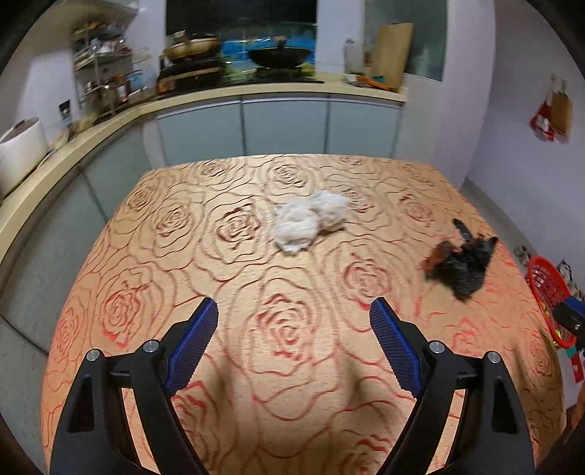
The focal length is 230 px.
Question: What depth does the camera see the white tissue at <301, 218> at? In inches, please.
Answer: 9.5

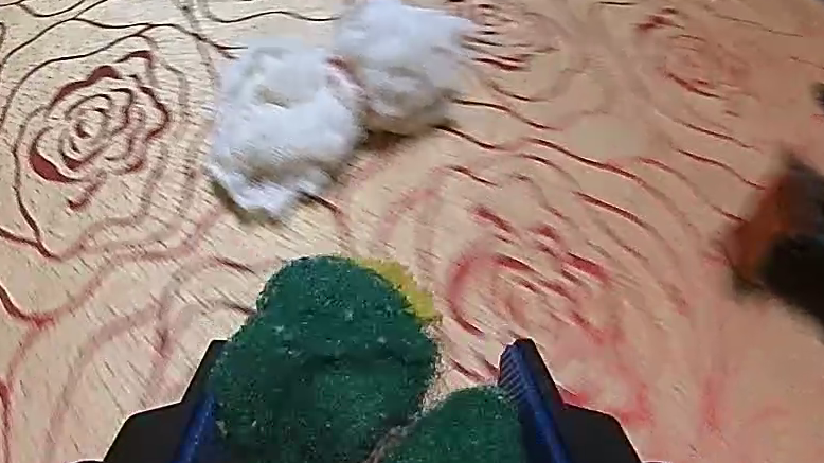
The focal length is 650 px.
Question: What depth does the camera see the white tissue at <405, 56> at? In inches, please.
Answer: 7.8

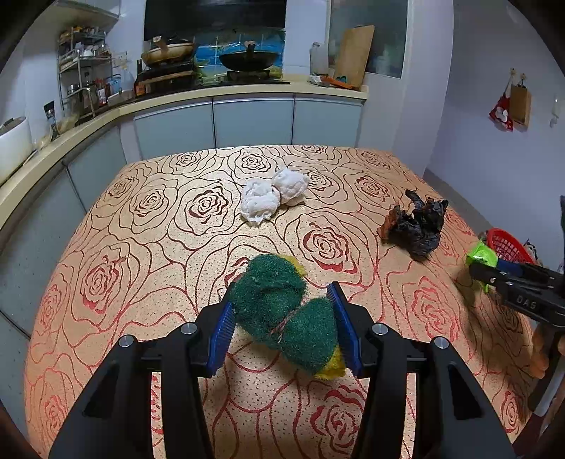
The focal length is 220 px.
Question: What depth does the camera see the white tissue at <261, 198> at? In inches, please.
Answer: 9.9

